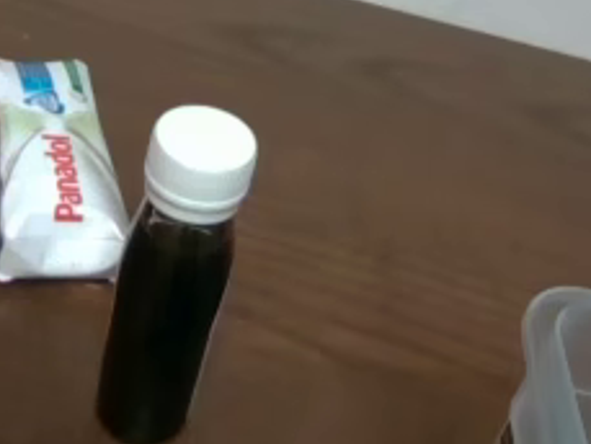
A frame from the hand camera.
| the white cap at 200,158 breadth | 3 cm |
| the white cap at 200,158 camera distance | 22 cm |
